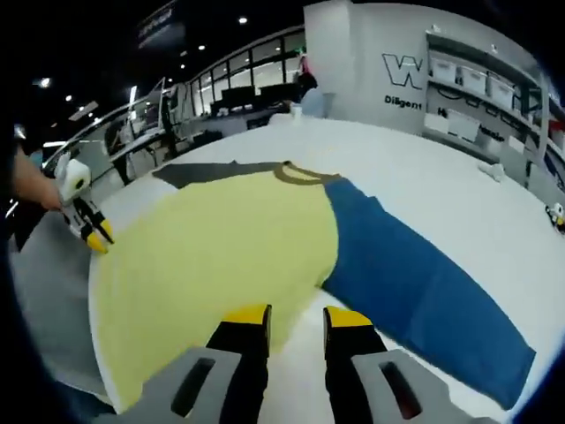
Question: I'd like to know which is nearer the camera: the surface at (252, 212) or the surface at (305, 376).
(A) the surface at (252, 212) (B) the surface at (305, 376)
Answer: (B) the surface at (305, 376)

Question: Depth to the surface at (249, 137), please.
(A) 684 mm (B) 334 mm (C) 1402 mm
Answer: (A) 684 mm

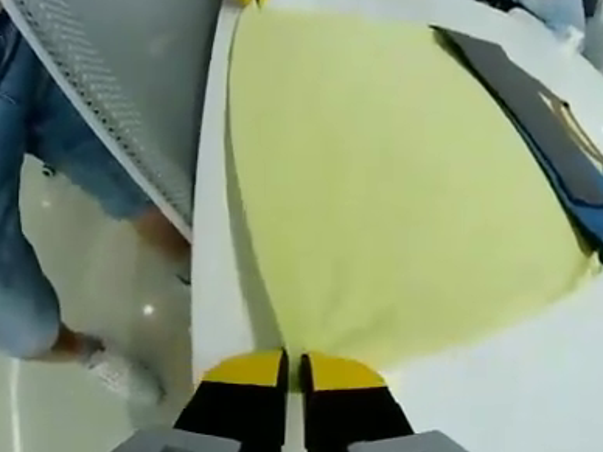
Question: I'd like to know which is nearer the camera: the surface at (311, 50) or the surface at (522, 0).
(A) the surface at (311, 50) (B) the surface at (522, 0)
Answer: (A) the surface at (311, 50)

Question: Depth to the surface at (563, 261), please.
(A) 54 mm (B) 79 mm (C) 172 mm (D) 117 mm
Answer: (C) 172 mm

